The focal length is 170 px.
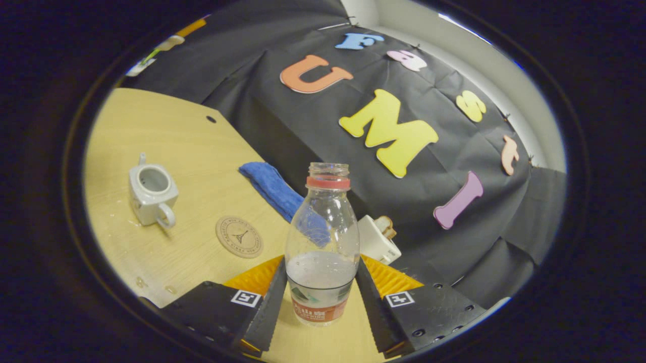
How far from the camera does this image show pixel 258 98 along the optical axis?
70.5 cm

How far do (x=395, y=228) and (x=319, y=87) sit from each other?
0.84 m

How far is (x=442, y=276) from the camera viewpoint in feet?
1.56

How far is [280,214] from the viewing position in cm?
43.8

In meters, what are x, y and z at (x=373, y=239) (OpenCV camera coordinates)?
(0.145, 0.177, 0.434)

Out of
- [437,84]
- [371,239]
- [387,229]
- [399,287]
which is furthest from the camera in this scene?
[437,84]

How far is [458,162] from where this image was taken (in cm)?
56.4

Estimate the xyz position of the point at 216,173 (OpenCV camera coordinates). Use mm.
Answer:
(-287, -37, 368)

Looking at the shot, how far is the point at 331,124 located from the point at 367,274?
2.262 feet

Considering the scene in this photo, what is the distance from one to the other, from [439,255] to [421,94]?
919mm

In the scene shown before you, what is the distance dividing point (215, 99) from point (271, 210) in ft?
3.22

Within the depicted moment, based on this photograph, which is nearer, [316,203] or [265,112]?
[316,203]

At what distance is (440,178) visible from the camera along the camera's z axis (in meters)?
0.57

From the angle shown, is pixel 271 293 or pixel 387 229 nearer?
pixel 271 293

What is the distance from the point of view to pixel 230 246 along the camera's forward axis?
0.23 meters

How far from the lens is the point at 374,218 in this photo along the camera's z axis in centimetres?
64.6

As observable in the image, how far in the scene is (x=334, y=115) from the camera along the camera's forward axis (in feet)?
2.22

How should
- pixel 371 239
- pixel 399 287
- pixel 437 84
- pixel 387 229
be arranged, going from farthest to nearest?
pixel 437 84, pixel 387 229, pixel 371 239, pixel 399 287

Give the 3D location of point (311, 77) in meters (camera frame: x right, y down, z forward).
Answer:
(-0.069, -0.665, 0.703)

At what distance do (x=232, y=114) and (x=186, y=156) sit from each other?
2.037 feet

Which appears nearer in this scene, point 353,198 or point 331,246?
point 331,246

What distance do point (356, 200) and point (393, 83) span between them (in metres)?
0.72

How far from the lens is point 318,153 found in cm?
66.8
